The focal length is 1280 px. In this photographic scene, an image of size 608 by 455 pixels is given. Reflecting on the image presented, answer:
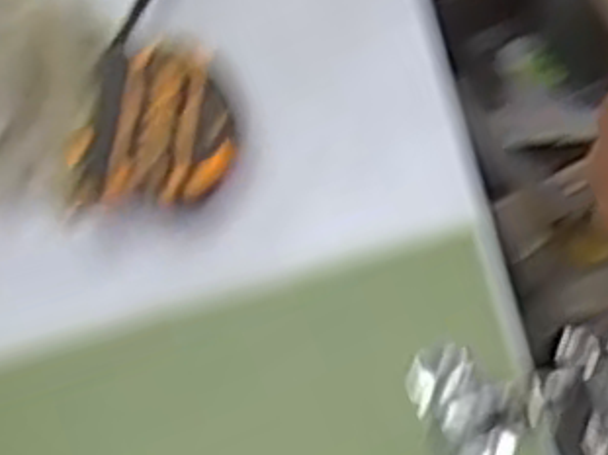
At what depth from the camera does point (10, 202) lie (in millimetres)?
532

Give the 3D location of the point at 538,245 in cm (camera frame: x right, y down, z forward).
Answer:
(23.5, 1.8, 126.6)

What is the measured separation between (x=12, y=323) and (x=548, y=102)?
3.014 feet

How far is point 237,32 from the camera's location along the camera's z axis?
54.7cm

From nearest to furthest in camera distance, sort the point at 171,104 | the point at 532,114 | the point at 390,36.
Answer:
the point at 171,104 → the point at 390,36 → the point at 532,114

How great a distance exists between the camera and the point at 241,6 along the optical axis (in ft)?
1.830

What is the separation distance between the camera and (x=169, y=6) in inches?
21.31

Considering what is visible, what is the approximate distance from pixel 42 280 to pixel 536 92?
91.2cm

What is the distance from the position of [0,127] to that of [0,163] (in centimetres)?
1.5

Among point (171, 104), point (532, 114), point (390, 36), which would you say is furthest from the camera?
point (532, 114)

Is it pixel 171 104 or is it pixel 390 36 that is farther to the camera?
pixel 390 36

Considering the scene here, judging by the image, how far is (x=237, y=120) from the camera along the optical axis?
0.527 meters

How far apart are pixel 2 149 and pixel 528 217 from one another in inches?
32.24

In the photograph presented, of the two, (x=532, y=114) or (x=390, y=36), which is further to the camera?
(x=532, y=114)

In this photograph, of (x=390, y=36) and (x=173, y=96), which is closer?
(x=173, y=96)

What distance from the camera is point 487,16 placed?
4.369ft

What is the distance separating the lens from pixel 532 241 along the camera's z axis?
1.266 m

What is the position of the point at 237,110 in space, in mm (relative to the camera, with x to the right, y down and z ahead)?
(-27, -48, 528)

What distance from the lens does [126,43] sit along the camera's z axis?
528mm

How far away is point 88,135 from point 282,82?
0.086 metres

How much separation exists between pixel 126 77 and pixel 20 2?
2.24 inches

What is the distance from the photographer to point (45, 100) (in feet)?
1.697

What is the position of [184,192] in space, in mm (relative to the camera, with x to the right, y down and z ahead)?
(-47, -14, 516)
